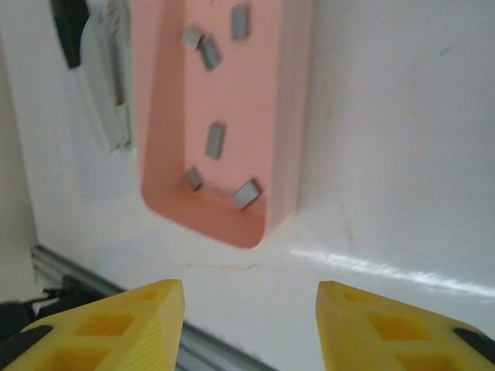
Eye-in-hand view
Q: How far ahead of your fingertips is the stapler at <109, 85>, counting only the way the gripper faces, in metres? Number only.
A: 0.232
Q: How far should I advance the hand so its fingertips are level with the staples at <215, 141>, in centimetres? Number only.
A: 15.5
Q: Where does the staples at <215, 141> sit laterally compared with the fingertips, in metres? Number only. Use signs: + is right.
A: -0.026
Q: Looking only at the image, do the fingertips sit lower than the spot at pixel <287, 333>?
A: no
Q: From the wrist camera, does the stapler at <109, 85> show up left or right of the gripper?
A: left
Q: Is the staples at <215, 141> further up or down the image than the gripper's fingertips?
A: up
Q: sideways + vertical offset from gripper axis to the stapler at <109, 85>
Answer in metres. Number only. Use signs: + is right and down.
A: [-0.135, -0.028]
